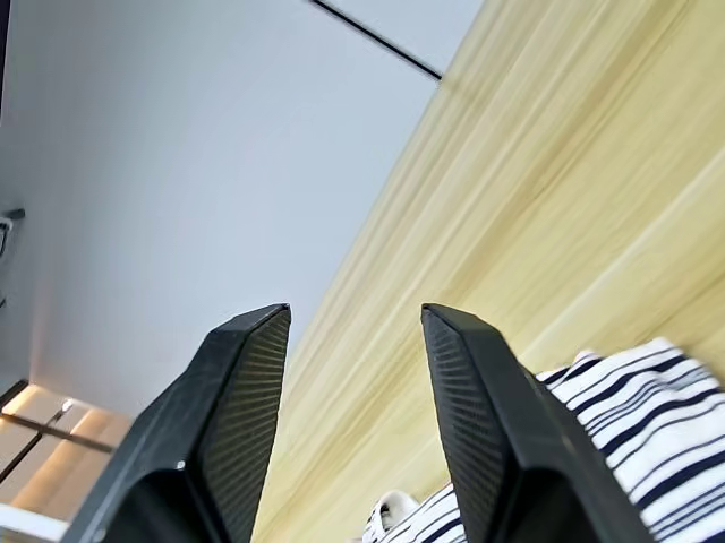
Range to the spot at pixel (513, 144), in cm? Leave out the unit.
35.9
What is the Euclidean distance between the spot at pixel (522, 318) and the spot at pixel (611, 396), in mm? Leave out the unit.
85
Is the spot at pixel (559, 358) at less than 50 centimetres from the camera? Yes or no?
yes
